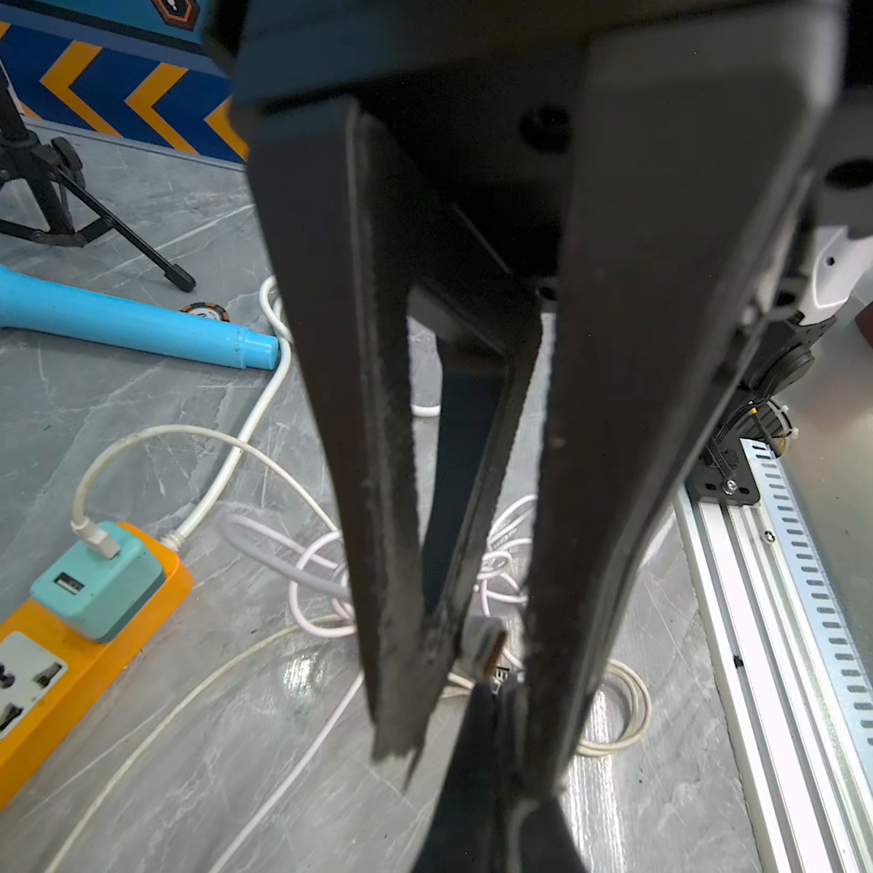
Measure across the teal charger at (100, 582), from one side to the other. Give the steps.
True size ≈ 4.3 cm
Opposite edges: (67, 550), (134, 614)
Apparent size = sqrt((134 - 67)^2 + (614 - 550)^2) = 93 px
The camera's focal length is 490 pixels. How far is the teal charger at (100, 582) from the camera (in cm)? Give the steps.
Depth = focal length * true size / apparent size = 490 * 4.3 / 93 = 22.7 cm
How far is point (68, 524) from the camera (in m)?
0.301
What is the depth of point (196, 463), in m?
0.343
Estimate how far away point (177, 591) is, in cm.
28.7
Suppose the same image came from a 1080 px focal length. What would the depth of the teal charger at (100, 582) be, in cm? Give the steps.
Depth = focal length * true size / apparent size = 1080 * 4.3 / 93 = 49.9 cm
